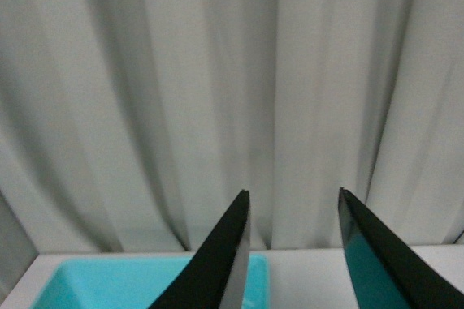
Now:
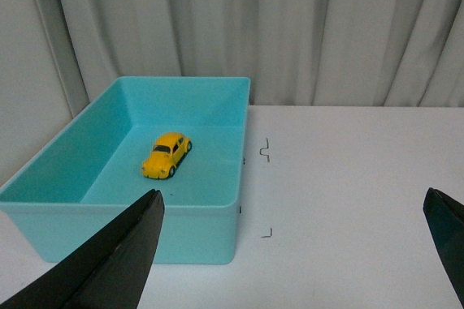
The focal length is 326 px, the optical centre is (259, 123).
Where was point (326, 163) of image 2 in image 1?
hidden
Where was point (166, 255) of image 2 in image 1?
out of view
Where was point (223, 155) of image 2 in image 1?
hidden
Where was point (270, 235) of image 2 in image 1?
out of view
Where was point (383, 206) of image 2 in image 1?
out of view
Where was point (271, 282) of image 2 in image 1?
out of view
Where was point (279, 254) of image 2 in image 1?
out of view
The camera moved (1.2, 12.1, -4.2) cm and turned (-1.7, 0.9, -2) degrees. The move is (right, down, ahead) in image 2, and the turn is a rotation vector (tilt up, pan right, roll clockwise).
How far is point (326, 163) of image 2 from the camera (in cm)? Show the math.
Match in image 1: hidden, so can't triangulate
Depth by eye ~ 53.0 cm
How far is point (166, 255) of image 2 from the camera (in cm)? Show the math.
Match in image 1: out of view, so can't triangulate
Depth by eye ~ 36.0 cm
